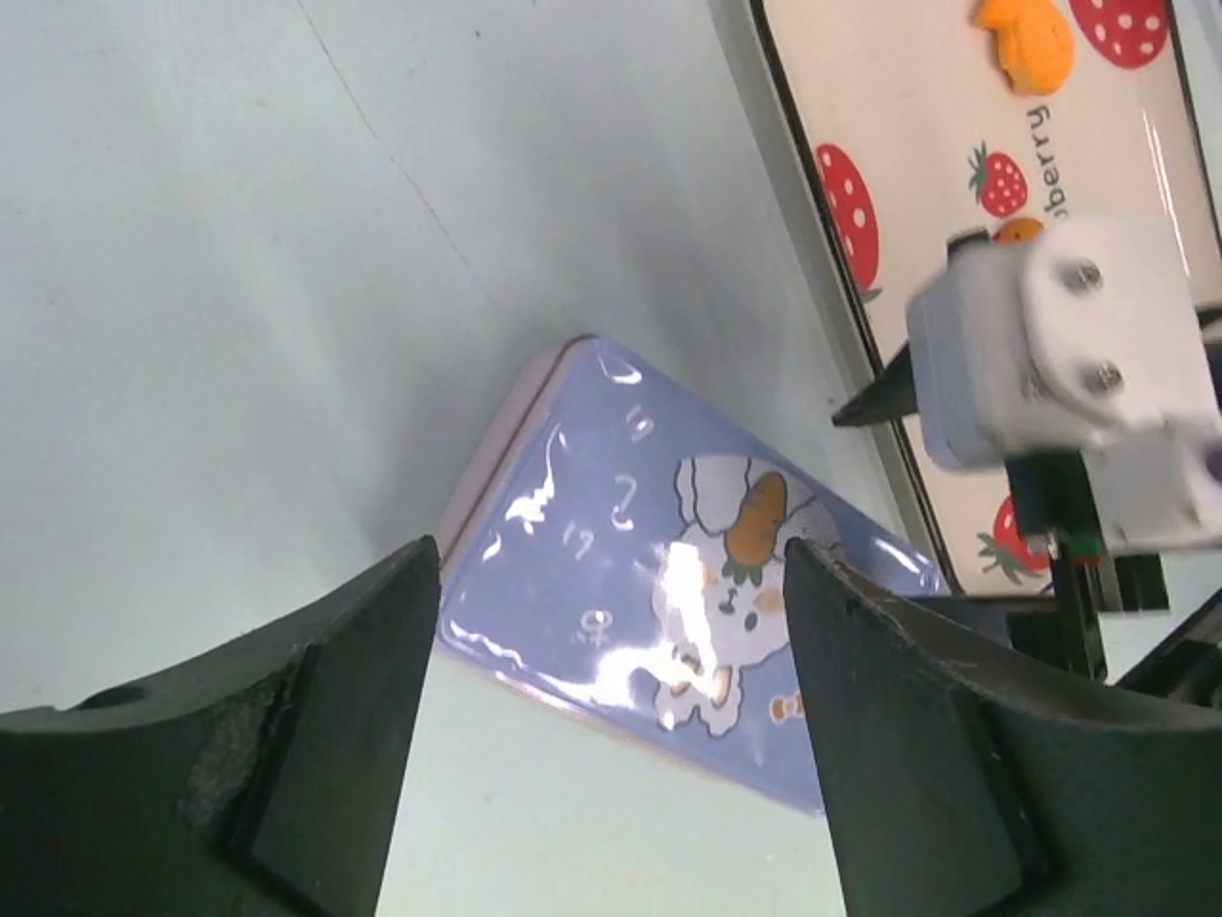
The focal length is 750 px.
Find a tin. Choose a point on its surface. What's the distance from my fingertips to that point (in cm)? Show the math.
Where the fingertips would meet: pixel (608, 553), depth ≈ 14.9 cm
Tin: pixel (648, 650), depth ≈ 26.1 cm
Forward = object depth - fingertip depth = 26.1 - 14.9 = 11.2 cm
Right of the fingertips ≈ 1.3 cm
Down from the fingertips ≈ 4.7 cm
Distance = √(forward² + right² + down²) = √(11.2² + 1.3² + 4.7²) = 12.2 cm
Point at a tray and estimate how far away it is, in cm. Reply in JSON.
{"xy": [898, 96], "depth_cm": 34.5}
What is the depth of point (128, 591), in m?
0.24
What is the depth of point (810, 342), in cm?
33.8
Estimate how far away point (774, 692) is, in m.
0.28
